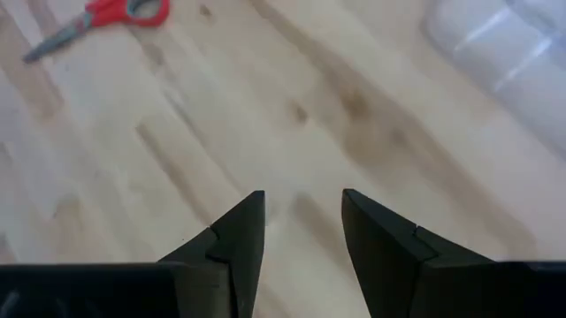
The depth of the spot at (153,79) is 285 millimetres.
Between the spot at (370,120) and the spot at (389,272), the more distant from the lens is the spot at (370,120).
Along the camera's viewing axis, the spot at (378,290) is 78 millimetres out.
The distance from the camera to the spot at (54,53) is 317 millimetres.
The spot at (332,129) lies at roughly 242 millimetres from the camera.
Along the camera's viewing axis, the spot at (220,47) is 275 millimetres out.
